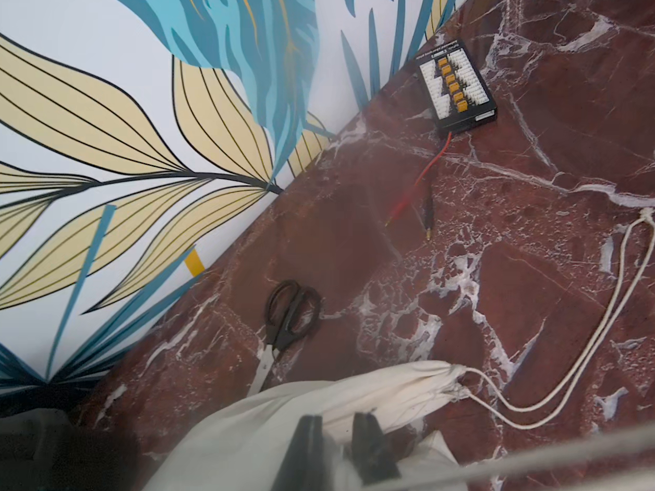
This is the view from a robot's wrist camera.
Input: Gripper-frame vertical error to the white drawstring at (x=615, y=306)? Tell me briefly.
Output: Go 0.093 meters down.
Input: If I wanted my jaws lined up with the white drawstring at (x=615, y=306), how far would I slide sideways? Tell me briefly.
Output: My estimate is 0.229 meters right.
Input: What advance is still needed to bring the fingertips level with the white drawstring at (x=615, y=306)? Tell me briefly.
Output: 0.167 meters in the pointing direction.
